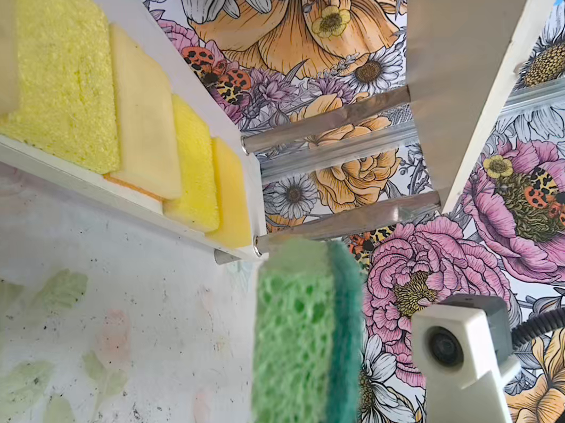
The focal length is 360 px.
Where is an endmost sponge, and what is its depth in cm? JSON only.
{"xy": [234, 235], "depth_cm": 41.1}
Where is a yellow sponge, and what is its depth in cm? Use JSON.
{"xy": [195, 208], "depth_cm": 33.8}
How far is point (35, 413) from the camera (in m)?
0.239
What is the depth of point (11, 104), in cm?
17.5
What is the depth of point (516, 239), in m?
0.779
